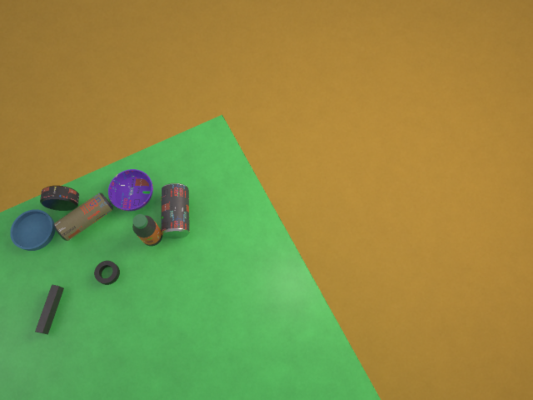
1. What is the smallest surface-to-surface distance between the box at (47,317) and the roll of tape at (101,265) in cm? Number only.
7.8
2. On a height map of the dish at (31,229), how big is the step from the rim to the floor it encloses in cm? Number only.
1.5
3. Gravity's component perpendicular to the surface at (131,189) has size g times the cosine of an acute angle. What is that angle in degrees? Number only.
0
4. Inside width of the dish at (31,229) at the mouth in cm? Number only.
9.2
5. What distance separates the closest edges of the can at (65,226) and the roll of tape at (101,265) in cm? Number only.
9.4
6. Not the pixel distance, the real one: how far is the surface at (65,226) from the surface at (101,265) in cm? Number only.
12.5
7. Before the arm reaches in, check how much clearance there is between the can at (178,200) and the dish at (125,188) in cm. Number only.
2.6
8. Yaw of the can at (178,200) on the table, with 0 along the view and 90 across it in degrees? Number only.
2
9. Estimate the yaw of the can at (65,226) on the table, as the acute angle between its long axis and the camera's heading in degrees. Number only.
54
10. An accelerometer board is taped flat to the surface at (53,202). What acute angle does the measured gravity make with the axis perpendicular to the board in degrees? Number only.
89
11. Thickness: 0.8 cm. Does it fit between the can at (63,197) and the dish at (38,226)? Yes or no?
yes
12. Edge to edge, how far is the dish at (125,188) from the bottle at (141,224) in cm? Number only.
4.7
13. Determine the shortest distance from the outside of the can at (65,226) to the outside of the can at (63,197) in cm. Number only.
0.7
